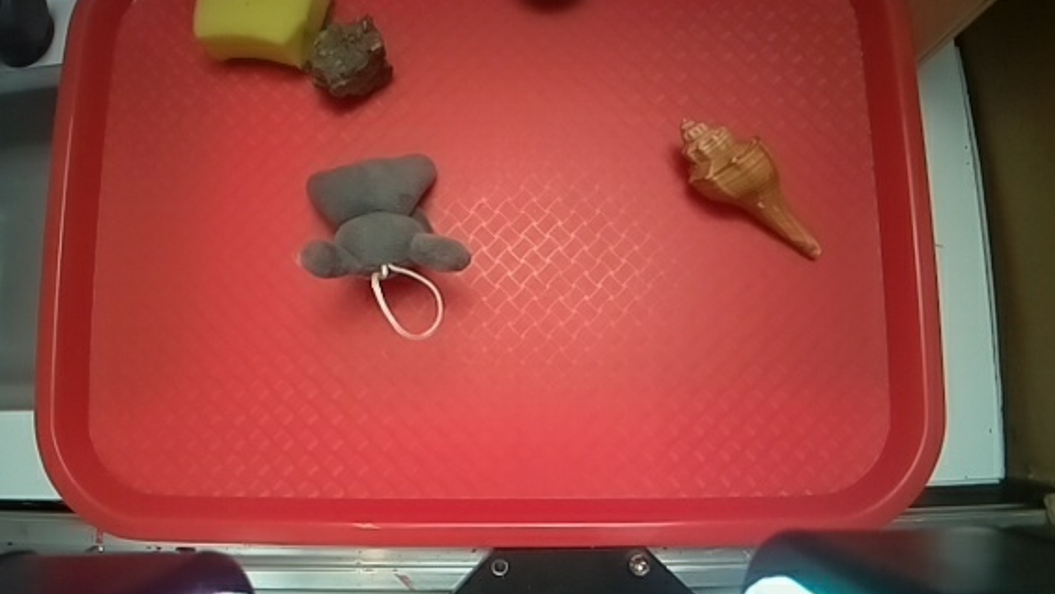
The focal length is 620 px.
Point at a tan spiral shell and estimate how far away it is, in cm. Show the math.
Pixel: (749, 185)
Edges: (739, 209), (770, 154)
Apparent size = sqrt((770 - 739)^2 + (209 - 154)^2) = 63 px
Real size: about 2.8 cm
Depth = focal length * real size / apparent size = 620 * 2.8 / 63 = 27.6 cm
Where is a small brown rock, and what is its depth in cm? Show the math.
Pixel: (350, 56)
Edges: (333, 20), (360, 100)
Apparent size = sqrt((360 - 333)^2 + (100 - 20)^2) = 84 px
Real size: about 3.9 cm
Depth = focal length * real size / apparent size = 620 * 3.9 / 84 = 28.8 cm
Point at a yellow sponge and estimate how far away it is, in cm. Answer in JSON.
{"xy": [260, 10], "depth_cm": 29.2}
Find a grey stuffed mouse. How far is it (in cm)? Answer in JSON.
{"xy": [378, 221], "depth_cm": 27.2}
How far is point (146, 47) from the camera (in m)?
0.314
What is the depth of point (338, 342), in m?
0.300
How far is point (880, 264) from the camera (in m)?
0.296
